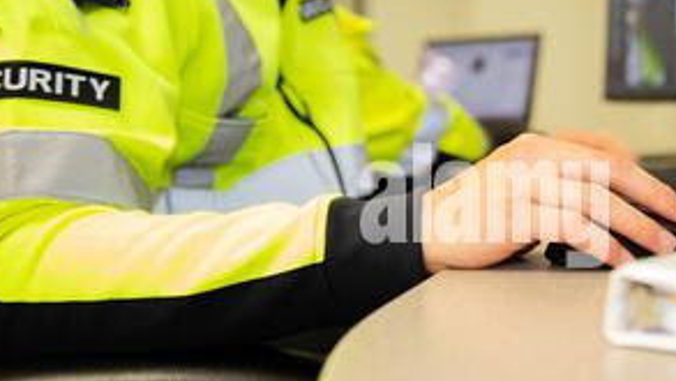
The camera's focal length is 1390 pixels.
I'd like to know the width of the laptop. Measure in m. 0.28
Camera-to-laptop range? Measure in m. 3.30
